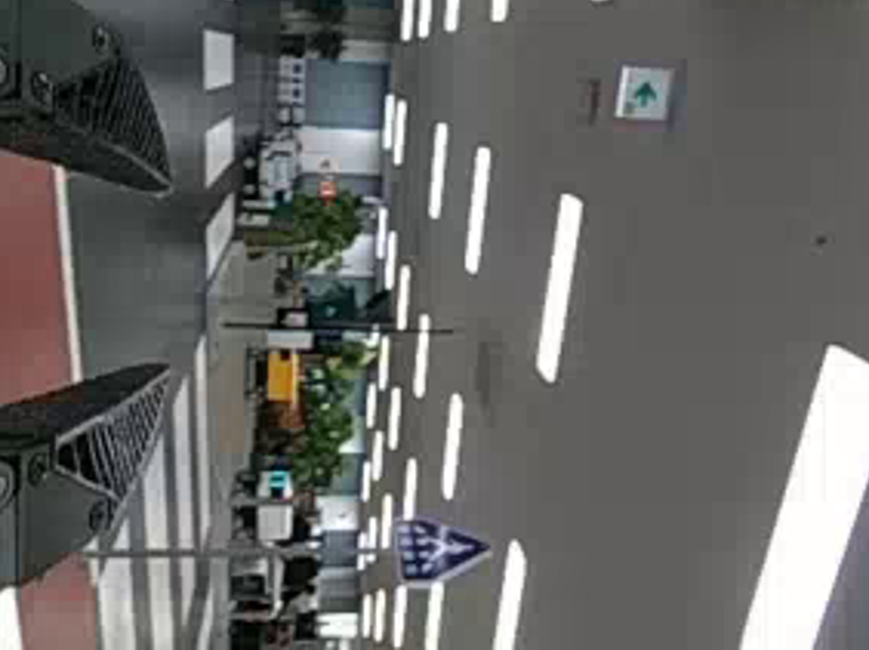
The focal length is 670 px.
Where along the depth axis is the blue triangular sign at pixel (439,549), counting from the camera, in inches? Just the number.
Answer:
132.9
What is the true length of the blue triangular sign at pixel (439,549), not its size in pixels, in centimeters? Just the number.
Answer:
46.5
